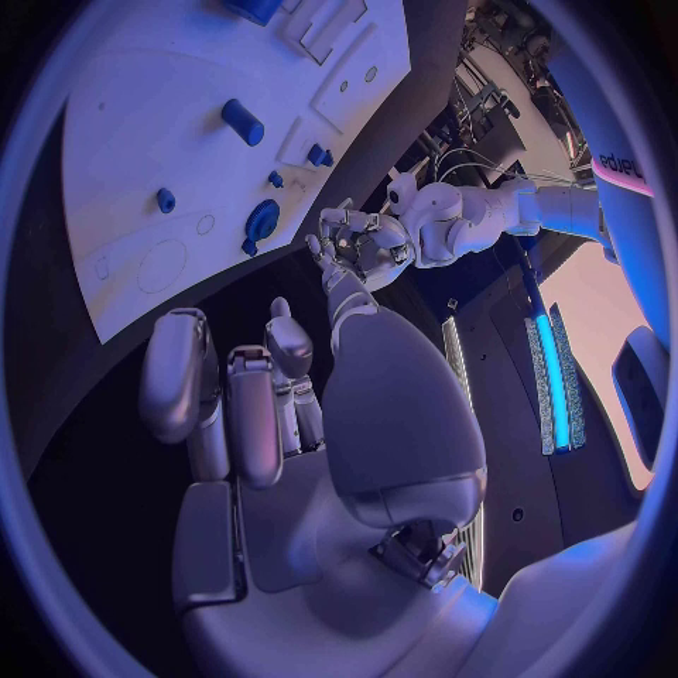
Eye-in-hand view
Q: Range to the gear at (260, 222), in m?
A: approximately 0.249 m
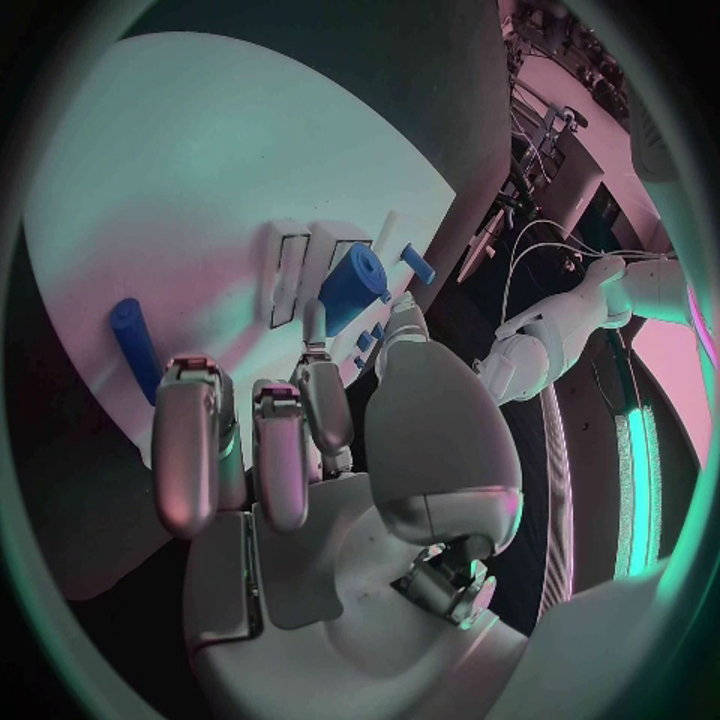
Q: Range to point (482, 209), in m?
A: approximately 0.424 m
